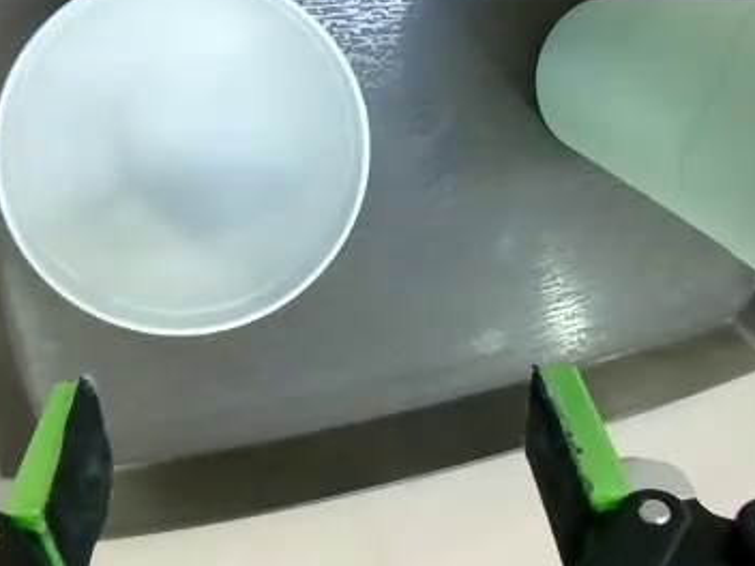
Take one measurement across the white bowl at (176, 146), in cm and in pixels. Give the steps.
Real size ≈ 11.8 cm
Edges: (48, 19), (311, 282)
Size in pixels = √((311 − 48)² + (282 − 19)²) = 372 px
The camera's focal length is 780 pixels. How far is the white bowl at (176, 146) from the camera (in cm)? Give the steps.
Distance from the camera = focal length × real size / size in pixels = 780 × 11.8 / 372 = 24.7 cm
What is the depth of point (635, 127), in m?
0.236
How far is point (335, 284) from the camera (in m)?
0.310
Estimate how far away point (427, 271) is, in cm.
31.9
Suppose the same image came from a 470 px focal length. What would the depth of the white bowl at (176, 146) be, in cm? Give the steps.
Distance from the camera = focal length × real size / size in pixels = 470 × 11.8 / 372 = 14.9 cm
